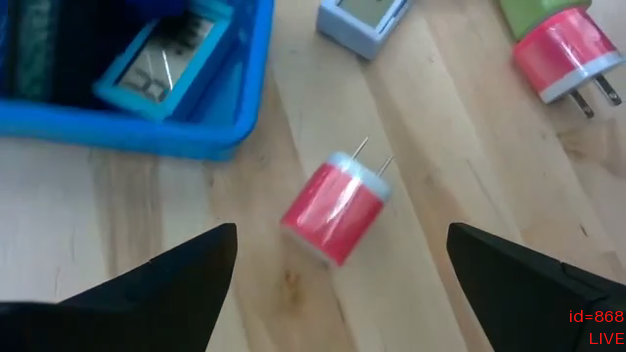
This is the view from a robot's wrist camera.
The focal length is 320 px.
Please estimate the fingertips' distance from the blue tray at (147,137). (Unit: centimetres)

about 6.8 centimetres

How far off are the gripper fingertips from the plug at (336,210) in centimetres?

about 0.8 centimetres

